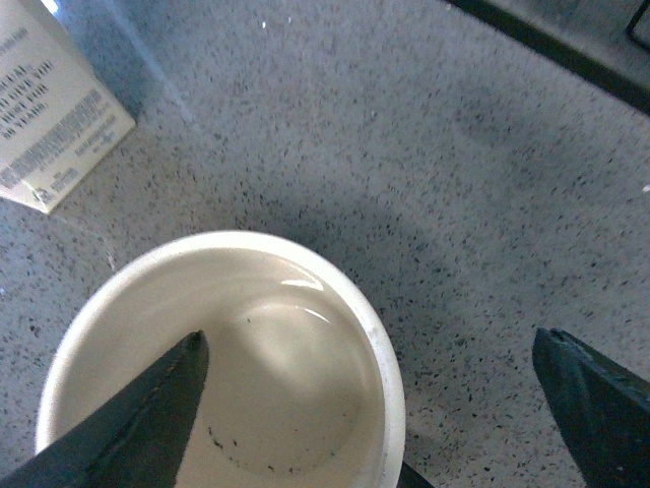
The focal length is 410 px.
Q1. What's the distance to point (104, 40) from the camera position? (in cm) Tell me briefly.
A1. 25.8 cm from the camera.

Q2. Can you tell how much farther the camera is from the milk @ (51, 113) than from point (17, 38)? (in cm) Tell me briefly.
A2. Estimated 2.6 cm.

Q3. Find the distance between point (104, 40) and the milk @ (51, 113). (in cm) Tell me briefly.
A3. ~10.3 cm

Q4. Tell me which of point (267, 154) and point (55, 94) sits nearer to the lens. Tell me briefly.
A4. Point (55, 94) is the nearer one.

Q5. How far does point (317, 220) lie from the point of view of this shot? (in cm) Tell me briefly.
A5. I'd say 21.4 cm.

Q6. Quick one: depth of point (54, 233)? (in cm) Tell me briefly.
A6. Estimated at 21.9 cm.

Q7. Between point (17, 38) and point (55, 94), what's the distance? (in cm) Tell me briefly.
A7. I'd say 2.6 cm.

